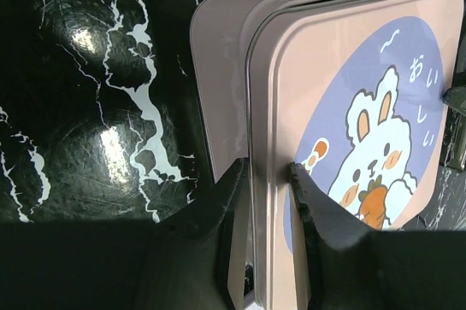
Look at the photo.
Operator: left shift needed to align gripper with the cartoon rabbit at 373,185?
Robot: No
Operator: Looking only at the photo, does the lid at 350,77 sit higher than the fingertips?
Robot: Yes.
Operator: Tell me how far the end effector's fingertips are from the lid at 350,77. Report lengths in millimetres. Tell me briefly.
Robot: Something like 58 mm.
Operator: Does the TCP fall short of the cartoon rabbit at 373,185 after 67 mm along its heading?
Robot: No
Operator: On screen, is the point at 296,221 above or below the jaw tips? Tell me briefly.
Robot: In the 2D image, the point at 296,221 is below the jaw tips.
